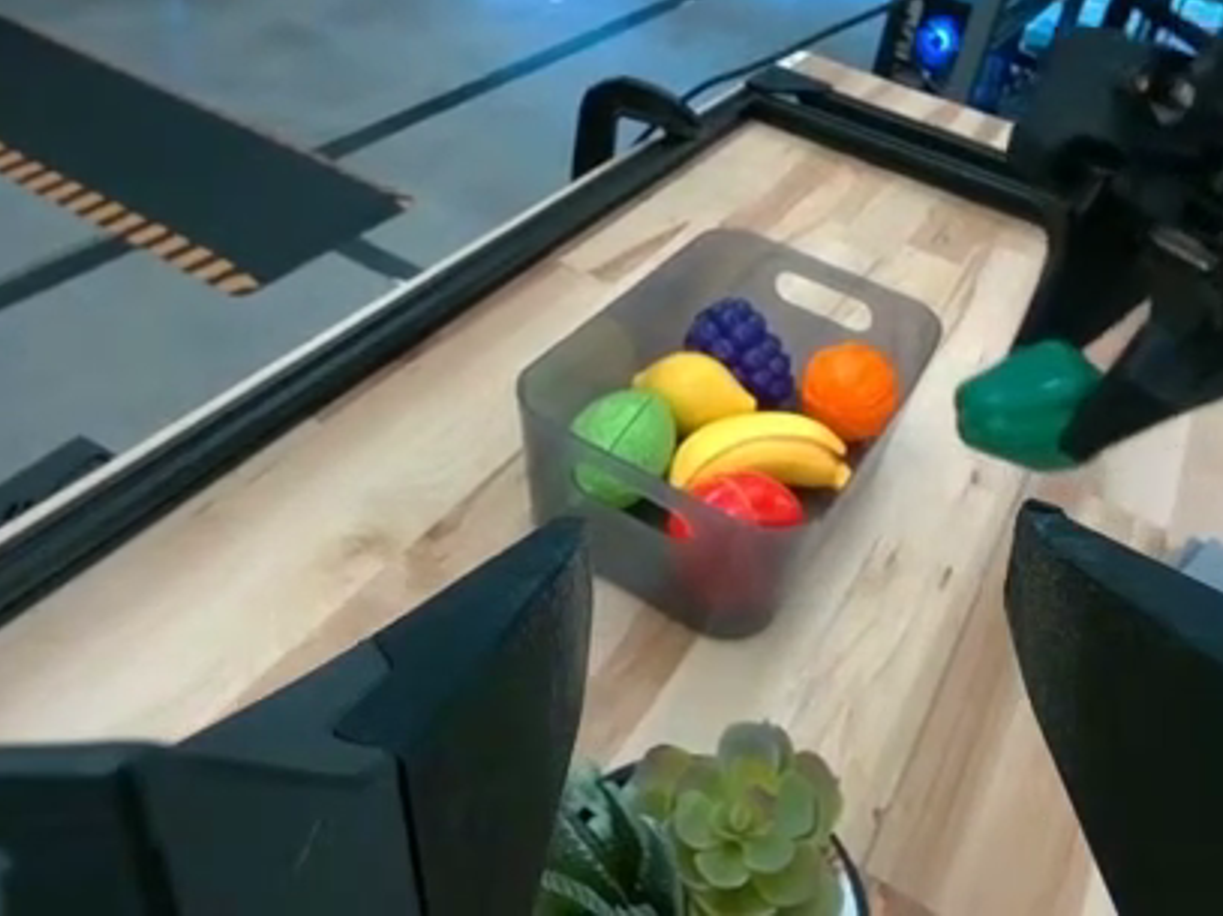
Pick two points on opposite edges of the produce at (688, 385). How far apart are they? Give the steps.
Actual span ~ 4.5 cm
Endpoints: (661, 358), (723, 419)
Span in the image = sqrt((723 - 661)**2 + (419 - 358)**2) = 87 px
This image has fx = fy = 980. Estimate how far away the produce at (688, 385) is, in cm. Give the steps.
Depth = focal length * actual span / span in the image = 980 * 4.5 / 87 = 50.7 cm
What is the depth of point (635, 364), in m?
0.506
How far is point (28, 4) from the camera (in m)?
2.826
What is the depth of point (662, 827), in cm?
27.1
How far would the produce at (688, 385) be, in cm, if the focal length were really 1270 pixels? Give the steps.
Depth = focal length * actual span / span in the image = 1270 * 4.5 / 87 = 65.7 cm
